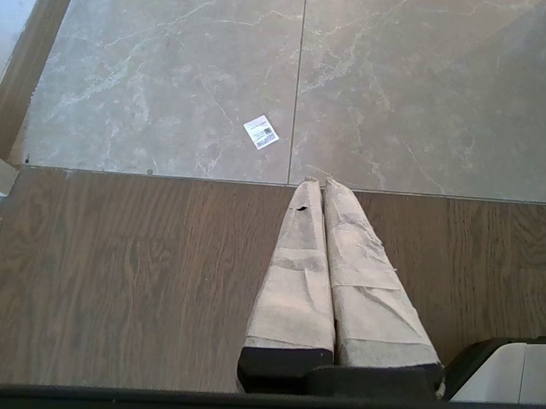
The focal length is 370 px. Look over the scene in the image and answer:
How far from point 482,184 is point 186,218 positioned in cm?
58.9

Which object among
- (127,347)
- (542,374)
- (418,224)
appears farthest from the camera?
(418,224)

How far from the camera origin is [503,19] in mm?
881

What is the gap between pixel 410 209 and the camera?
2.337 ft

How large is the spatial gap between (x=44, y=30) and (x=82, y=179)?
0.399 meters

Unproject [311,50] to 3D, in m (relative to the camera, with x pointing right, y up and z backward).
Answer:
(0.090, 0.362, -0.872)

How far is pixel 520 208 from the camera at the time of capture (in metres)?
0.701

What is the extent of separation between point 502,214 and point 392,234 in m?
0.222

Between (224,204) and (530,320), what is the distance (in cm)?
59.4

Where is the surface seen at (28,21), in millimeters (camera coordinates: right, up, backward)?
(-543, 407, -840)

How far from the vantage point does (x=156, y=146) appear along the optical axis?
0.791 metres

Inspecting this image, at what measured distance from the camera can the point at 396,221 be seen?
0.705 metres

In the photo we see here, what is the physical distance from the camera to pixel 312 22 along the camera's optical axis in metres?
0.906

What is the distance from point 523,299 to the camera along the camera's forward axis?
639mm

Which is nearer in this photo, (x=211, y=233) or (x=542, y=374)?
(x=542, y=374)

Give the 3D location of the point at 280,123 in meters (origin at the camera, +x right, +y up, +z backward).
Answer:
(0.015, 0.174, -0.801)

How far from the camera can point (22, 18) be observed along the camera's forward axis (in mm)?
825

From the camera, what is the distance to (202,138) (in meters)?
0.795

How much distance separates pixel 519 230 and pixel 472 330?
21.8 cm

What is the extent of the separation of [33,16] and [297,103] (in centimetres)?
62.5

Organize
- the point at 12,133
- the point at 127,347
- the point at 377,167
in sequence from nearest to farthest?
the point at 127,347 → the point at 377,167 → the point at 12,133

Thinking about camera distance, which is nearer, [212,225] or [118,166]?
[212,225]
